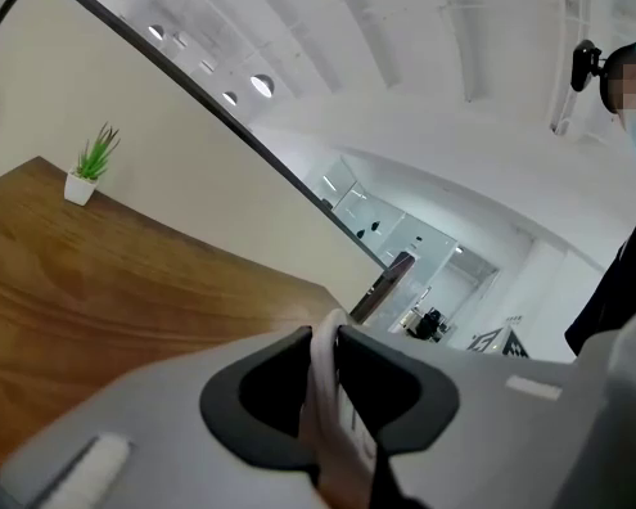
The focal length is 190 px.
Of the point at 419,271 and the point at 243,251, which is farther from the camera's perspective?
the point at 419,271

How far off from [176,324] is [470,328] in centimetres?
352.5

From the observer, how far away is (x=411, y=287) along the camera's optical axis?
11.351 ft

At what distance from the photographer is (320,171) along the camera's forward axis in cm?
360.0

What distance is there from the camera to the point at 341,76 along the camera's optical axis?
301.4cm

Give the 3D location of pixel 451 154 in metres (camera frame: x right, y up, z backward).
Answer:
(1.537, 1.126, -1.765)

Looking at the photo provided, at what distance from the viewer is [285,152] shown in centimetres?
405.6

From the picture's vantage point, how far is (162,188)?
32.5 centimetres

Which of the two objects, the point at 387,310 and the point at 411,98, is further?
the point at 387,310

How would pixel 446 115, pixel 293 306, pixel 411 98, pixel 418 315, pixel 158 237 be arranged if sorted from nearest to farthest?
1. pixel 158 237
2. pixel 293 306
3. pixel 446 115
4. pixel 411 98
5. pixel 418 315

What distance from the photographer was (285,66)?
3321 millimetres

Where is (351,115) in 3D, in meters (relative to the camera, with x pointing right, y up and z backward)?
(0.583, 2.515, -2.952)

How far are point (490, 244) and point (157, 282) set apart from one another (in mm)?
4226

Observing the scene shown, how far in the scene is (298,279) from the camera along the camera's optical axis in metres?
0.732

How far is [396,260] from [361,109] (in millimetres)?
2814

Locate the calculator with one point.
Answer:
(330, 409)

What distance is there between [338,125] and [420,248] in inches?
112.86

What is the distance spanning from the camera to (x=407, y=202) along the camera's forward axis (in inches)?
148.53
